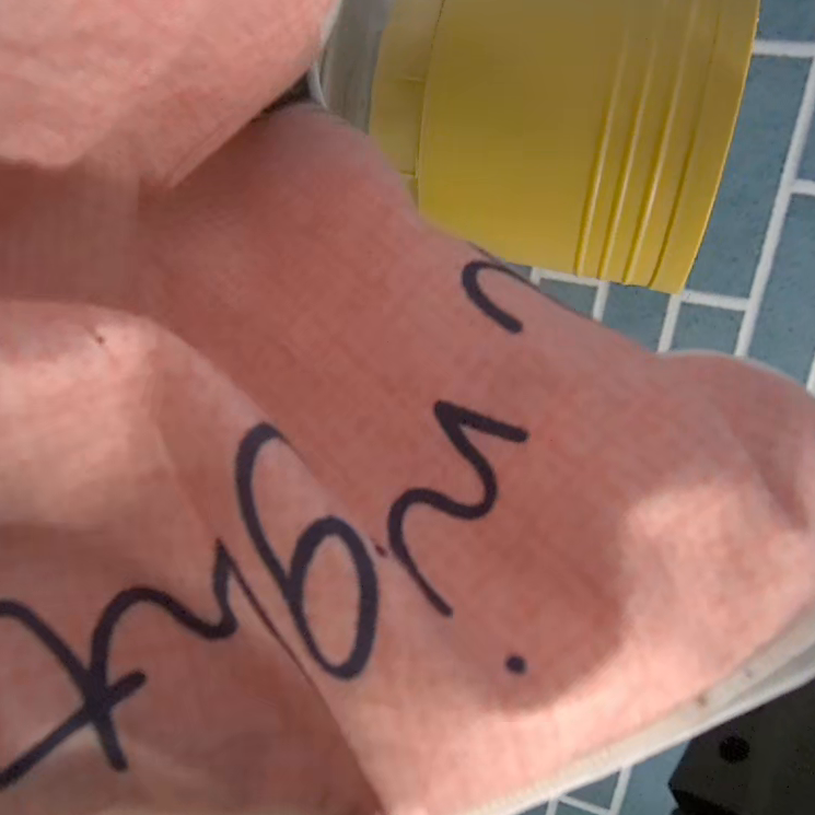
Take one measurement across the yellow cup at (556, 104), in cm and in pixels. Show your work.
Real size ≈ 13.3 cm
Opposite edges: (375, 72), (731, 136)
Apparent size = √((731 − 375)² + (136 − 72)²) = 362 px
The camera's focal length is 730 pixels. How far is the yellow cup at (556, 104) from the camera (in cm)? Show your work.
Depth = focal length × real size ÷ apparent size = 730 × 13.3 ÷ 362 = 26.8 cm
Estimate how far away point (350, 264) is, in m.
0.131
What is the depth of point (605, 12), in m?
0.265
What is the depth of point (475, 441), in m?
0.113
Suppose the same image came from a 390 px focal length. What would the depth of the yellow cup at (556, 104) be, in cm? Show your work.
Depth = focal length × real size ÷ apparent size = 390 × 13.3 ÷ 362 = 14.3 cm
